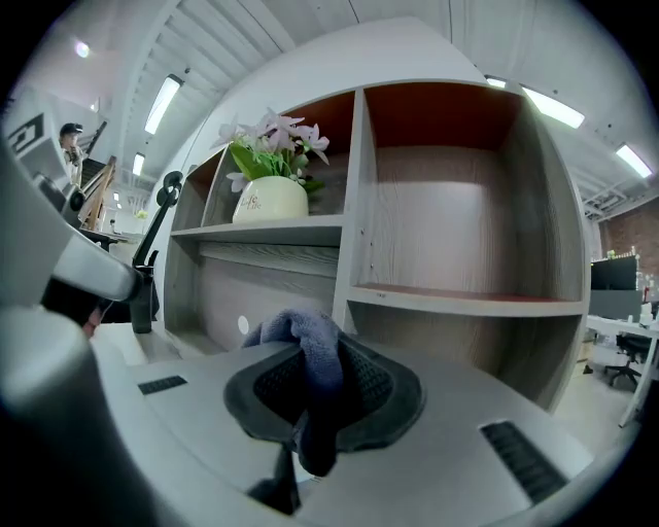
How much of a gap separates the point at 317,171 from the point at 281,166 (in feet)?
0.399

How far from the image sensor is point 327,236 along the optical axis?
0.189 m

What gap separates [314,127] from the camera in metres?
0.211

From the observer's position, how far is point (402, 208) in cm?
24.4

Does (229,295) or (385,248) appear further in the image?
(229,295)

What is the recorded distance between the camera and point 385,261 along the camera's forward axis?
0.810 ft

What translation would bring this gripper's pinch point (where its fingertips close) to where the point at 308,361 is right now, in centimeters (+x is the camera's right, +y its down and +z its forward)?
(-0.5, 0.2, -3.2)

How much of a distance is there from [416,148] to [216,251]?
585mm

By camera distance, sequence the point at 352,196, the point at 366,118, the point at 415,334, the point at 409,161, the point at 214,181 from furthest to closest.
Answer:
the point at 214,181, the point at 409,161, the point at 415,334, the point at 366,118, the point at 352,196

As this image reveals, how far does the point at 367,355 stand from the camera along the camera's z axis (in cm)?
7.2

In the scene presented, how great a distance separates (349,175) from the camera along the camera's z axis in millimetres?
142

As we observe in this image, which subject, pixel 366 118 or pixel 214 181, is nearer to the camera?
pixel 366 118

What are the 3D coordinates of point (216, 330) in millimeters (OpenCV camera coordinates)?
(-369, 235, 417)

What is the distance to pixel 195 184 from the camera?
43.3 cm

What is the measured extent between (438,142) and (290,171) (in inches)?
10.75

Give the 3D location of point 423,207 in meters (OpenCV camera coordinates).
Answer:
(0.155, -0.085, 0.229)

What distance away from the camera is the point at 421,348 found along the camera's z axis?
0.675 ft

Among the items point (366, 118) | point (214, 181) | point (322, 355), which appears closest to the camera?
point (322, 355)

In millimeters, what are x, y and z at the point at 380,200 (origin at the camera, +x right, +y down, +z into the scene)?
(90, -105, 261)

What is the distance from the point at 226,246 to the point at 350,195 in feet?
1.359

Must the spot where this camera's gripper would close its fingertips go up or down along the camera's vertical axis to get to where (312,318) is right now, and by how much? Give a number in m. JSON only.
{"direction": "up", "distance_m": 0.018}

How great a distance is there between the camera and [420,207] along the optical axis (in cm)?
23.2

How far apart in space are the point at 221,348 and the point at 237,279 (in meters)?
0.238

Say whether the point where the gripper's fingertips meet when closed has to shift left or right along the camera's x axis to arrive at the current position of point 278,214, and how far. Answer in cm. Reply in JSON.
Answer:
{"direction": "left", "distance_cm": 6.2}

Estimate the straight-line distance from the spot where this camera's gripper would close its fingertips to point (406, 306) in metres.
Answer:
0.067

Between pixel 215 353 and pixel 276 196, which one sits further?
pixel 215 353

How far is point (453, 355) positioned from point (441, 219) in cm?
21.7
